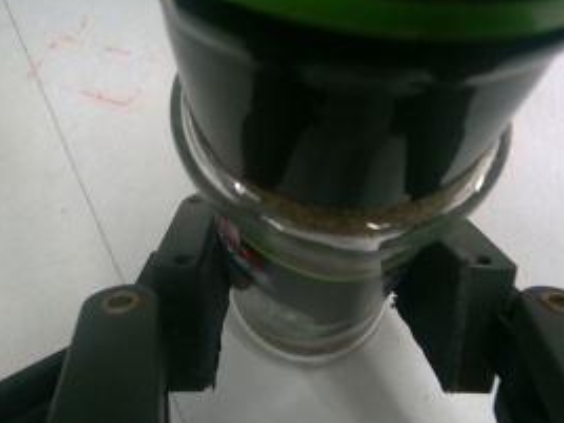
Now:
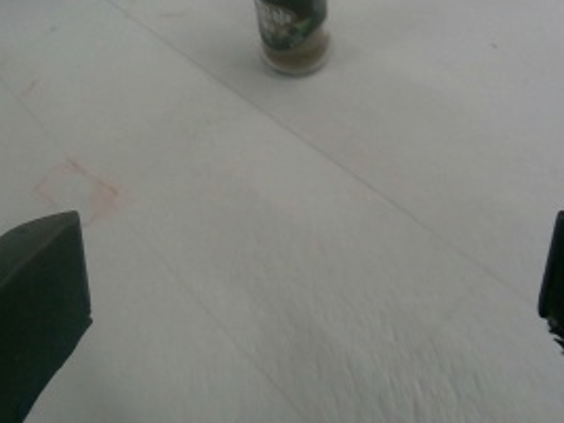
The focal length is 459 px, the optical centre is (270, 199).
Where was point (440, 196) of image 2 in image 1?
out of view
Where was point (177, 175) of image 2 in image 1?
out of view
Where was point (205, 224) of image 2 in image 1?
out of view
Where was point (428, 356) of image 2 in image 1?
out of view
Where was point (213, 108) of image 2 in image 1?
hidden
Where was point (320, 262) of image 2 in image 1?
out of view
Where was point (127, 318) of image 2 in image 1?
out of view
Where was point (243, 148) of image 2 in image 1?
out of view
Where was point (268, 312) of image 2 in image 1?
out of view
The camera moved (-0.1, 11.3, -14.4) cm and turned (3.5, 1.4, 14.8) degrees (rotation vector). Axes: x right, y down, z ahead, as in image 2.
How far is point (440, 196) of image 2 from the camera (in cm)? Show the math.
In image 1: out of view, so can't triangulate
Depth by eye ≈ 20.8 cm
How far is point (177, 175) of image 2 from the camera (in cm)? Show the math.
In image 1: out of view, so can't triangulate
Depth by eye ≈ 23.3 cm
